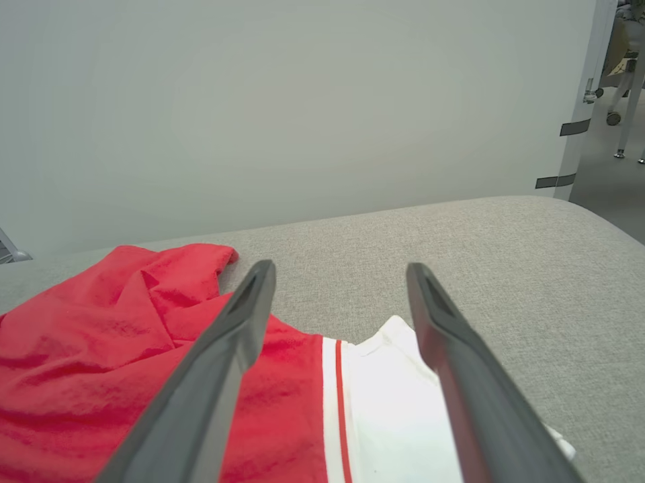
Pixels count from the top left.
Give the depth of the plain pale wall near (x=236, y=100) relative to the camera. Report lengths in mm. 539
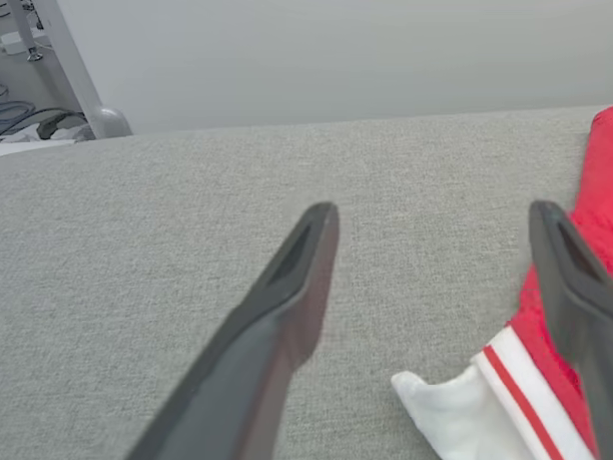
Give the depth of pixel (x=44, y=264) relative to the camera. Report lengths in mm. 312
